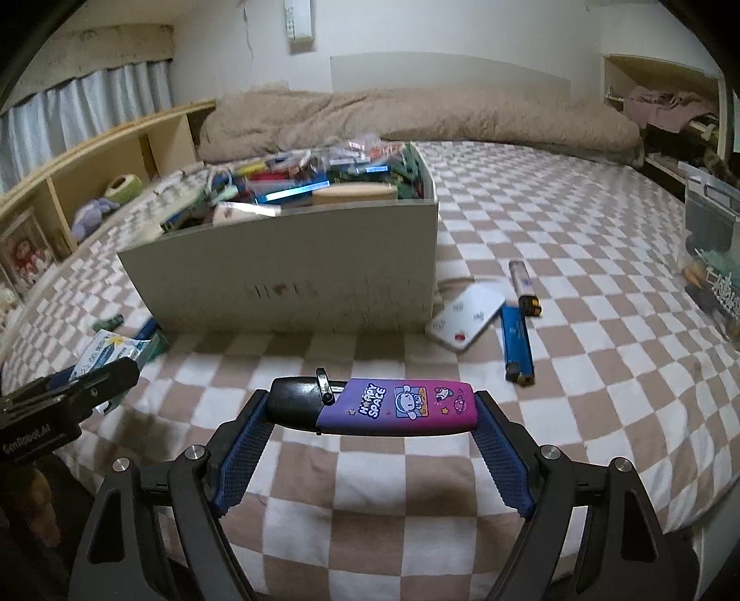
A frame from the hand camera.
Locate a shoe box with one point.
[296, 273]
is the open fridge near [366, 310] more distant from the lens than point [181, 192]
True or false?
not in frame
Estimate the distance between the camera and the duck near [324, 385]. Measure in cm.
no duck in this image
